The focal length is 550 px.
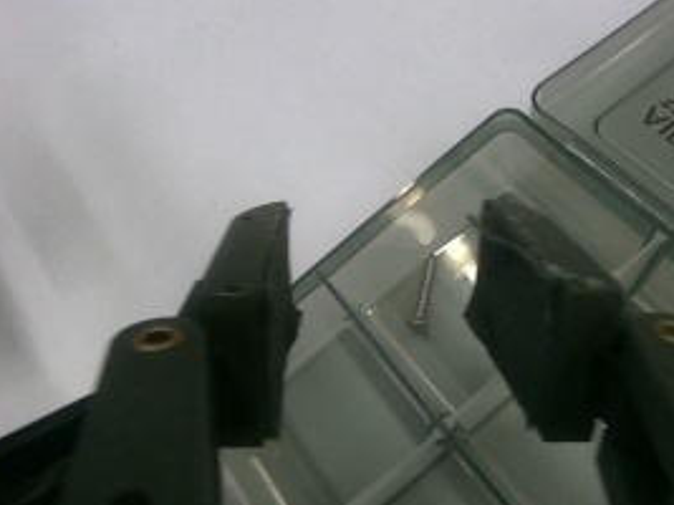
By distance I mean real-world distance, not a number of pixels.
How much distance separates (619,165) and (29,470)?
0.485 ft

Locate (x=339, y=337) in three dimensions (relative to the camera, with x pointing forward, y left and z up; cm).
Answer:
(17.1, -0.1, -2.6)

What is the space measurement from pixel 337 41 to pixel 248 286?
0.539 feet

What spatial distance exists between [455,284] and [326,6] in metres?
0.131

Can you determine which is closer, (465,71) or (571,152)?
(571,152)

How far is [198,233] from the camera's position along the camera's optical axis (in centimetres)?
20.2

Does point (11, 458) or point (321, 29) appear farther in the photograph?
point (321, 29)

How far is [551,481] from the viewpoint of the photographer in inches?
5.56

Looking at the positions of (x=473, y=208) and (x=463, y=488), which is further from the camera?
(x=473, y=208)

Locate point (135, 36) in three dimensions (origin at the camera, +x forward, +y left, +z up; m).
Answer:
(0.251, 0.092, 0.098)

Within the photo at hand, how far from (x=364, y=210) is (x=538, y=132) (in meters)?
0.060

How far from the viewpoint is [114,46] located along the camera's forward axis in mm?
253

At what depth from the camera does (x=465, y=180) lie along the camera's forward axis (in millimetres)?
179

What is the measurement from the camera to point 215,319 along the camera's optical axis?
7.7cm

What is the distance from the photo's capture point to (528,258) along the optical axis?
81 millimetres

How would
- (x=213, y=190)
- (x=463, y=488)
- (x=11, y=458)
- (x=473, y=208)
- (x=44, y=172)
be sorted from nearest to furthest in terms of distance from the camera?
1. (x=11, y=458)
2. (x=463, y=488)
3. (x=473, y=208)
4. (x=213, y=190)
5. (x=44, y=172)

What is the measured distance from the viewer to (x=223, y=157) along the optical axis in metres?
0.211

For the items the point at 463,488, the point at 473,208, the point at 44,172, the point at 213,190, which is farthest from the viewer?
the point at 44,172

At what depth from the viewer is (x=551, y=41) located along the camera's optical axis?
18.9cm

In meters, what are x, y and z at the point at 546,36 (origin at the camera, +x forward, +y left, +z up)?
(0.190, -0.073, 0.075)

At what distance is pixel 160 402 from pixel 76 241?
176 mm

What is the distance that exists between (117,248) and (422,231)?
0.380ft

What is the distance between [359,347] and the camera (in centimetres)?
16.8
